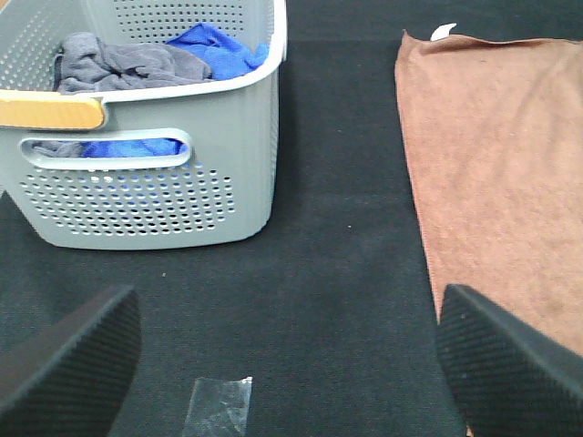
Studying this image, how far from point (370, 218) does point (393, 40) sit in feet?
1.20

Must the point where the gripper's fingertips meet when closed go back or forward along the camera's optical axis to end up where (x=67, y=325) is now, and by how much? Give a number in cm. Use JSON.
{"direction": "back", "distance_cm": 2.8}

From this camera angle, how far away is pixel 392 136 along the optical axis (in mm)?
553

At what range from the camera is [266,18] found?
1.864 ft

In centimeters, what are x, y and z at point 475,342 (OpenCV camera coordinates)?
(4.1, 3.2, 10.1)

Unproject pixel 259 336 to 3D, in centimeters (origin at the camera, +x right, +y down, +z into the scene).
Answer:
(-2.6, 11.8, 38.4)

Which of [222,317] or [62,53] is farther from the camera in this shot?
[62,53]

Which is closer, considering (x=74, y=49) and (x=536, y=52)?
(x=74, y=49)

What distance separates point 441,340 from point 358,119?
479mm

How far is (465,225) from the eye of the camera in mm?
460

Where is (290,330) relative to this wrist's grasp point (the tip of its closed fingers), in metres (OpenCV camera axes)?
(0.000, 0.082, 0.266)

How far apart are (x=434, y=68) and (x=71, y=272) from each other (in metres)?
0.53

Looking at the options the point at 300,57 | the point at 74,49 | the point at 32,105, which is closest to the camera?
the point at 32,105

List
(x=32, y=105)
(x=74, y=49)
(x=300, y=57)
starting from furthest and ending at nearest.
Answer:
(x=300, y=57) → (x=74, y=49) → (x=32, y=105)

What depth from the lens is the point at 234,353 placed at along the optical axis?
0.37m

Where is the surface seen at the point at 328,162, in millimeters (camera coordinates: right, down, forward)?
(45, -42, 524)

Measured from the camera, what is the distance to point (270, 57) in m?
0.32

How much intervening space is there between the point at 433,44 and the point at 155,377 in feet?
1.94

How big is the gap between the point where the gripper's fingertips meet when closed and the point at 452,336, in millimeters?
41

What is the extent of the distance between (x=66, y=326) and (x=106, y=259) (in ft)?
1.21

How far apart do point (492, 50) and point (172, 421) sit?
2.118ft

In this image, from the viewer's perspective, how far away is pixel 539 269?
42.4 centimetres

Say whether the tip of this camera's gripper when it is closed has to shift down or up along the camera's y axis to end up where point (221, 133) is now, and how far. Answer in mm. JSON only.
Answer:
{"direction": "up", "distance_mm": 80}

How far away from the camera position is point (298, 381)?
359mm

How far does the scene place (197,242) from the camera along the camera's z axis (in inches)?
17.08

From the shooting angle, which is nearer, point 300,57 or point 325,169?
point 325,169

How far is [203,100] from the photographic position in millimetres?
306
